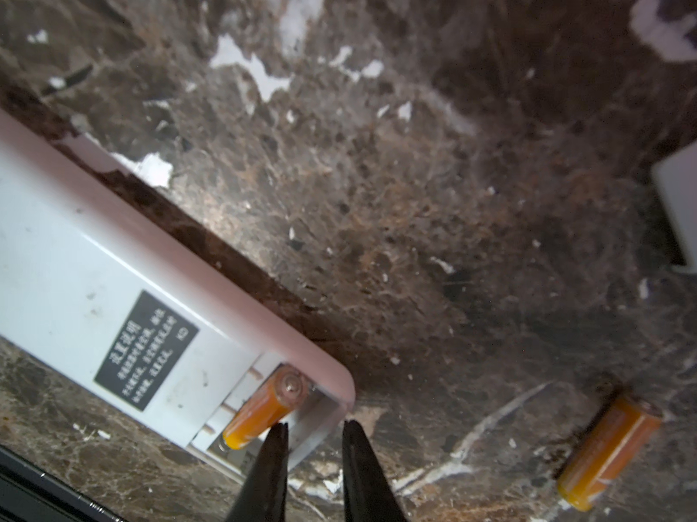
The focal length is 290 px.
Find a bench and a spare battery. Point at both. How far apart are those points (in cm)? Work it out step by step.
Bench: pixel (396, 203), depth ~ 8.1 cm
Spare battery: pixel (608, 447), depth ~ 9.6 cm
Offset in the image plane ~ 10.3 cm
Depth offset = 9.6 - 8.1 = 1.5 cm
Distance = sqrt(offset in the image plane**2 + depth offset**2) = sqrt(10.3**2 + 1.5**2) = 10.4 cm
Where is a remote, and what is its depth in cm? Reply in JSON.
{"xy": [47, 252], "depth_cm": 7.4}
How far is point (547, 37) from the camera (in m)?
0.066
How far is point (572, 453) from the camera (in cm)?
10.8
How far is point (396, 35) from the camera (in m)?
0.068
